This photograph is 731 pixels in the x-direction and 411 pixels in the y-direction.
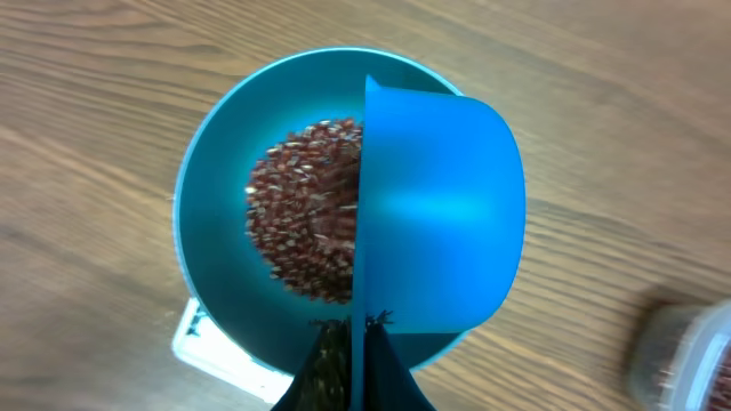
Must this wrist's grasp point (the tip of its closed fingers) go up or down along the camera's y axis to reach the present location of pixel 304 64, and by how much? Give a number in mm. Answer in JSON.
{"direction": "up", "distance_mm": 105}

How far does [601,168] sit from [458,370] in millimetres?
190

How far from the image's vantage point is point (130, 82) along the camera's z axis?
0.284 metres

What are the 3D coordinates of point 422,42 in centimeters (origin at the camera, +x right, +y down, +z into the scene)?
(4.6, -12.4, 28.6)

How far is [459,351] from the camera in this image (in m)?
0.280

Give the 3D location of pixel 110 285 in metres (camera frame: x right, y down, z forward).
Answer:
(-0.192, 0.063, 0.279)

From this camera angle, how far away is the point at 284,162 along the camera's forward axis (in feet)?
0.751

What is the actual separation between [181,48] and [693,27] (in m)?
0.400

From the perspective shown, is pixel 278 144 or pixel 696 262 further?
pixel 696 262

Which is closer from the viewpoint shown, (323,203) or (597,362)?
(323,203)

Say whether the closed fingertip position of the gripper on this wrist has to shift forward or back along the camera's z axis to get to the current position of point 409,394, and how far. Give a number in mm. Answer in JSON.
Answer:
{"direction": "back", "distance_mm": 36}

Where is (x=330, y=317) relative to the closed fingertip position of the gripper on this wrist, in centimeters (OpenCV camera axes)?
(-2.0, 3.6, 13.5)

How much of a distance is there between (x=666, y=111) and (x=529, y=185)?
12.4cm

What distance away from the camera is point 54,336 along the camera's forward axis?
27.8 cm

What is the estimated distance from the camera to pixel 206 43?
28.5 centimetres

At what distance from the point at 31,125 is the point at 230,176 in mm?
194

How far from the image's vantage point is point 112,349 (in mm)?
278

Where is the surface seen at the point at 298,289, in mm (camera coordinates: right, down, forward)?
(-40, 54, 233)

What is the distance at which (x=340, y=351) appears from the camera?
0.239ft

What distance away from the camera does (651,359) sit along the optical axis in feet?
0.832

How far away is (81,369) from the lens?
0.909ft

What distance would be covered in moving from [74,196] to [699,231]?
18.92 inches

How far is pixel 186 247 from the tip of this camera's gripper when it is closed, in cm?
12.4

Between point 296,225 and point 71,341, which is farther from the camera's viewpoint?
point 71,341

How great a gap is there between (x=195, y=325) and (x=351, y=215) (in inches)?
5.58
